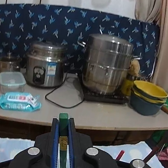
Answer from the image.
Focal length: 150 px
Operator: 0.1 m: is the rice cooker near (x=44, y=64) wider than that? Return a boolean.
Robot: True
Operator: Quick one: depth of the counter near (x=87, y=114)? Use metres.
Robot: 0.709 m
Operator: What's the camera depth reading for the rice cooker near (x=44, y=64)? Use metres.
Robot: 0.832 m
